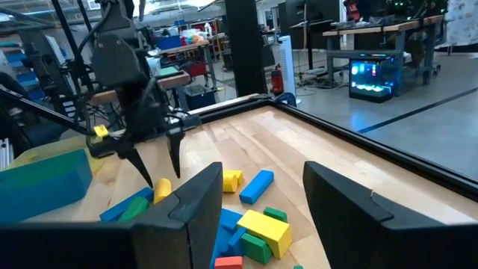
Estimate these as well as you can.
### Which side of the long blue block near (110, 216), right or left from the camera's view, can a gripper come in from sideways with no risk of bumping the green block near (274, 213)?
left

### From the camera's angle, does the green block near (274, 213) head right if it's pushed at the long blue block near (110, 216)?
no

